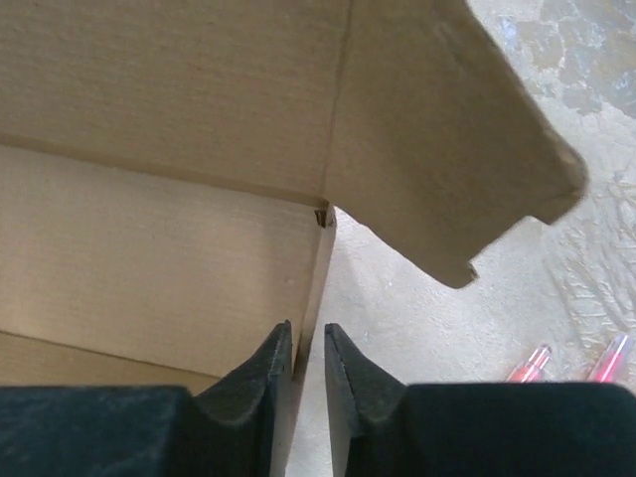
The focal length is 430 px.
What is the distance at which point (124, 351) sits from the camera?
0.19 m

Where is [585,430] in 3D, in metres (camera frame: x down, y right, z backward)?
(0.015, 0.020, -0.033)

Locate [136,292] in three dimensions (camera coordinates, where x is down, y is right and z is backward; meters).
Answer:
(0.023, -0.078, -0.185)

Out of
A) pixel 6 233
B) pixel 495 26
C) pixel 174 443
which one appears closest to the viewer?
pixel 174 443

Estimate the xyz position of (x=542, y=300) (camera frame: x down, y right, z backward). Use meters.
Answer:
(0.029, 0.105, -0.203)

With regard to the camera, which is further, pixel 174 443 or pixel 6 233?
pixel 6 233

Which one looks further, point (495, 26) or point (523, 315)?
point (495, 26)

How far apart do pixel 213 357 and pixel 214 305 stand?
0.080 ft

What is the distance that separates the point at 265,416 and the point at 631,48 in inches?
10.33

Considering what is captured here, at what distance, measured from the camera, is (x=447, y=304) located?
0.20 m

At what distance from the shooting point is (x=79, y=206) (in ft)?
0.59

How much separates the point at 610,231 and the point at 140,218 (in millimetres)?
217

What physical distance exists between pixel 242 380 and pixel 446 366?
0.14m

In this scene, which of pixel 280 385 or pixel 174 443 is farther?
pixel 280 385

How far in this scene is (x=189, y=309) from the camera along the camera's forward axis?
18.6 cm

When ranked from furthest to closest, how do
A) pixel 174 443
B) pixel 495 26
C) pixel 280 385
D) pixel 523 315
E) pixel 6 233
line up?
pixel 495 26, pixel 523 315, pixel 6 233, pixel 280 385, pixel 174 443

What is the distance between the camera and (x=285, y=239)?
183mm

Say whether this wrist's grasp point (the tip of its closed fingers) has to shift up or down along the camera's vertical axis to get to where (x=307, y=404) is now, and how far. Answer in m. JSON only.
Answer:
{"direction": "down", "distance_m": 0.049}

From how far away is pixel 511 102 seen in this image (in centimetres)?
7.6

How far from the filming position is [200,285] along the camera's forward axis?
0.18m

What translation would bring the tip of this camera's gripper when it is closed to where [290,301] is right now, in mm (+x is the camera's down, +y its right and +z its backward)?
(-1, -9, -39)

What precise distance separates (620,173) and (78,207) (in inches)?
9.93

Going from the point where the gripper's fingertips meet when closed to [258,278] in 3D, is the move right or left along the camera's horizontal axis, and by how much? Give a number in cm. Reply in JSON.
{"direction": "left", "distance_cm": 2.2}

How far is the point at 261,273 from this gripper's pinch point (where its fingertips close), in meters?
0.04

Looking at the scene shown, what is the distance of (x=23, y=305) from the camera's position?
185mm

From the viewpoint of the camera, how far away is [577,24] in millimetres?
226

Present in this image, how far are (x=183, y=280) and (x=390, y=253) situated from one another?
96 mm
